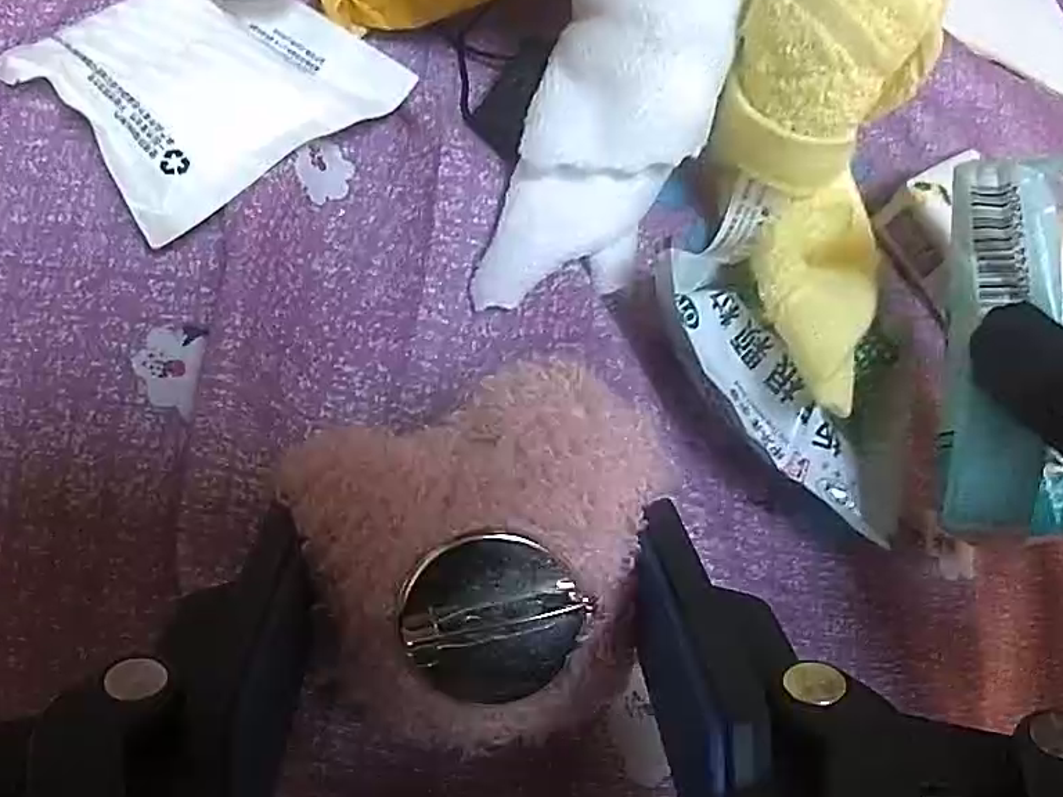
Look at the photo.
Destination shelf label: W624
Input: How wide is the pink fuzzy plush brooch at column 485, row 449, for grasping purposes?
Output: Approximately 44 millimeters.
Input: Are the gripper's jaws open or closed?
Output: The jaws are open, with one on each side of a fuzzy pink item.
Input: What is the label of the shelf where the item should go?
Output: Shelf W624
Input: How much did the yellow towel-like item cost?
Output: I can't tell its price from the photo.
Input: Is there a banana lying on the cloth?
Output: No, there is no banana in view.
